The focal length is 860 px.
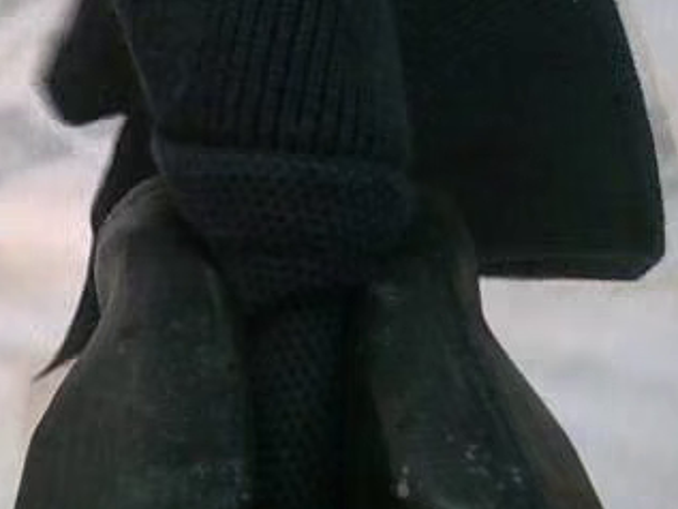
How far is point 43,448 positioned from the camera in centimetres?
6.3

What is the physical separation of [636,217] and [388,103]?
65 millimetres

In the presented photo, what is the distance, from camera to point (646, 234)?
12.6 cm

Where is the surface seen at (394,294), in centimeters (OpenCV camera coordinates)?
(0.4, 0.3, 7.0)

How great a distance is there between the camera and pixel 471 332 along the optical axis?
6.9 centimetres

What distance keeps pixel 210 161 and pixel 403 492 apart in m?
0.029

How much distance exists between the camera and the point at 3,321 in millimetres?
877

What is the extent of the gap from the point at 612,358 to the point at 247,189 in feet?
2.741

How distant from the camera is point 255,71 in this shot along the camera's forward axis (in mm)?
67

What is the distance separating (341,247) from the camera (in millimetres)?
70

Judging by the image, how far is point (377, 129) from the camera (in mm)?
70

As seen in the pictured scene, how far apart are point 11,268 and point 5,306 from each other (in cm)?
4.6

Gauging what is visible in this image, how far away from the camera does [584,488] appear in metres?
0.069

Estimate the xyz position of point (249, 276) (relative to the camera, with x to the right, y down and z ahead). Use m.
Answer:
(-0.007, 0.002, 0.070)

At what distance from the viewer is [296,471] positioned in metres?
0.066

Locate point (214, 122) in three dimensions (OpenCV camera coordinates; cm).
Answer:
(-1.0, -1.1, 6.8)
